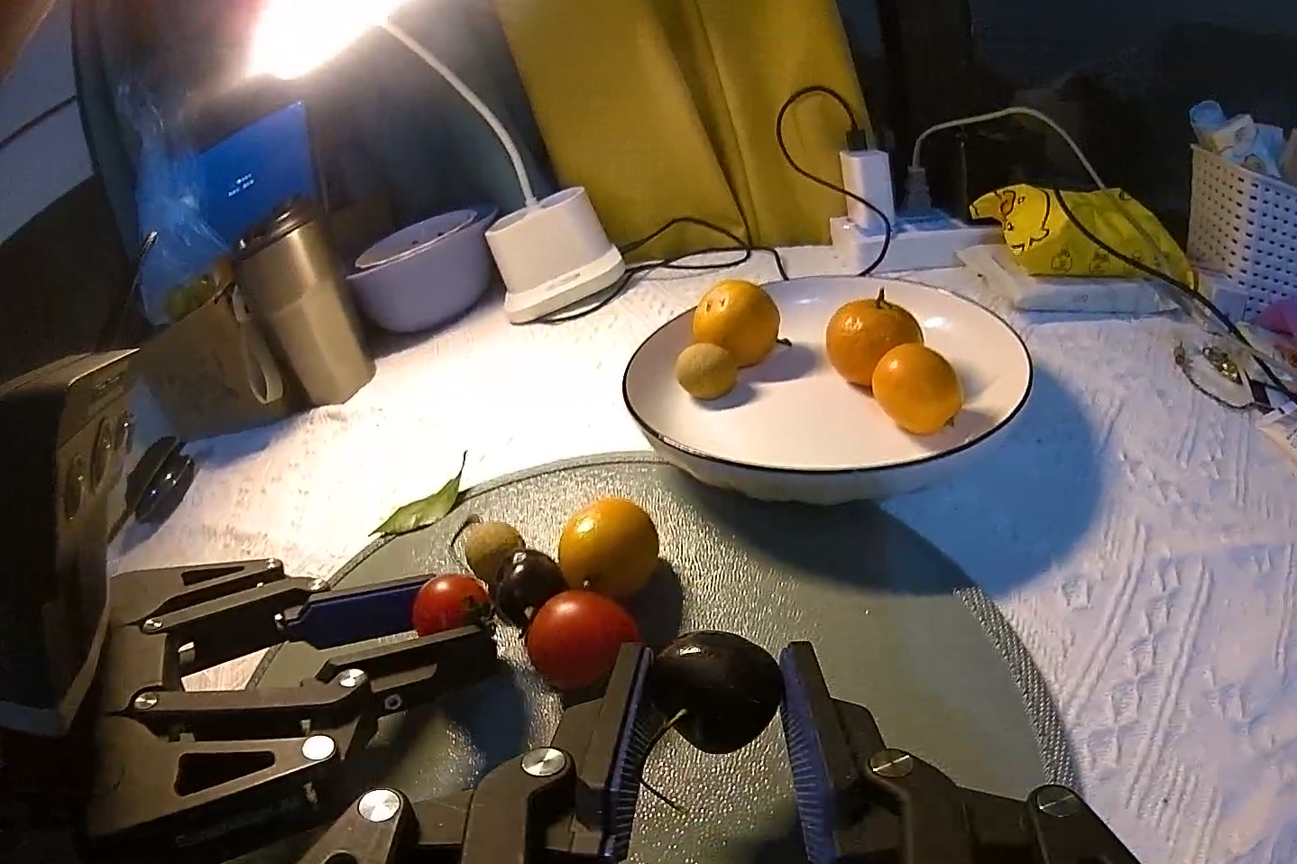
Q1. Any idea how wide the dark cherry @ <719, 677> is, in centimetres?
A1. 2.7 cm

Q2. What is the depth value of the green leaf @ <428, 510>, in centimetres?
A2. 24.4 cm

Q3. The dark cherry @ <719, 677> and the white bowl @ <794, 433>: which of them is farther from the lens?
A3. the white bowl

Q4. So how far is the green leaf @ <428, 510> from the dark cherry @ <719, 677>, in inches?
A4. 7.7 in

